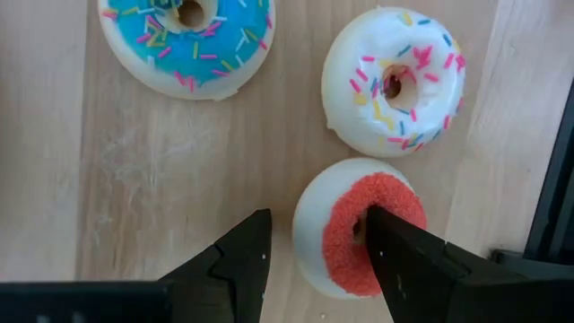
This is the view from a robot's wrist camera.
Q1. How far is the black frame rail from where the fingertips are?
A: 7.3 inches B: 4.6 inches
A1. B: 4.6 inches

Q2. vertical offset, wrist-cam image, gripper line to the tiny blue donut
A: up by 2.4 inches B: down by 2.4 inches
A2. A: up by 2.4 inches

Q3. Looking at the image, how far left or right of the fingertips is the tiny blue donut?
A: right by 1.6 inches B: left by 1.6 inches
A3. B: left by 1.6 inches

